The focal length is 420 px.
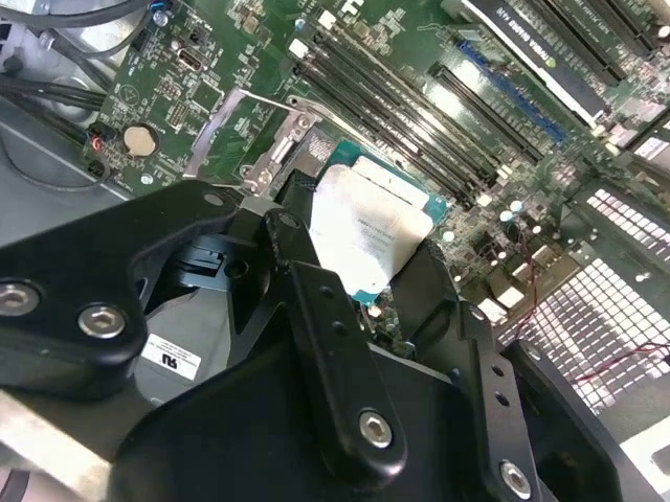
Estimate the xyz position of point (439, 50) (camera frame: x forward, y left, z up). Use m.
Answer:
(0.244, -0.063, 0.117)

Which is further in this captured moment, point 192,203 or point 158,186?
point 158,186

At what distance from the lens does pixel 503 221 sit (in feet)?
0.939

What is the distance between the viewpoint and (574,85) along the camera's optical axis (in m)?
0.186

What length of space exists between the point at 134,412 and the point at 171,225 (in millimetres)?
41

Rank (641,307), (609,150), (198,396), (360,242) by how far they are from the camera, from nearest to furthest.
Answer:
(198,396), (360,242), (609,150), (641,307)

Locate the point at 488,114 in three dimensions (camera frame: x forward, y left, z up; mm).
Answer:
(255, -96, 83)

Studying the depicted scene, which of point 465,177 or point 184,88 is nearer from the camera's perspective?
point 184,88

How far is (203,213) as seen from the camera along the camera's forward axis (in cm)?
10.0

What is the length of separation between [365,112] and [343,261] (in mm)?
140

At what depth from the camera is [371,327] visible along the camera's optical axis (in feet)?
1.114

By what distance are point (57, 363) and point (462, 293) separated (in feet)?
0.982

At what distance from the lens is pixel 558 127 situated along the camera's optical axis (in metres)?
0.232

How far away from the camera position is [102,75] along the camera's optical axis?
267mm

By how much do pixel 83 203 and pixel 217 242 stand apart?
0.202 metres

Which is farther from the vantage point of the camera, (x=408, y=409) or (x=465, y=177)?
(x=465, y=177)

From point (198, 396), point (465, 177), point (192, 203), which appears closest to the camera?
point (198, 396)

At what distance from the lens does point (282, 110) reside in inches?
10.32

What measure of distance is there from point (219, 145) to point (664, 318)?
0.273 m

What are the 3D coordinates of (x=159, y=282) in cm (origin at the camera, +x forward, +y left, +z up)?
(9.8, 4.1, -0.8)

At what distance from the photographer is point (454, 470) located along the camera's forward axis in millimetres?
72

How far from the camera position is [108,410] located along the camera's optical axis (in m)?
0.060
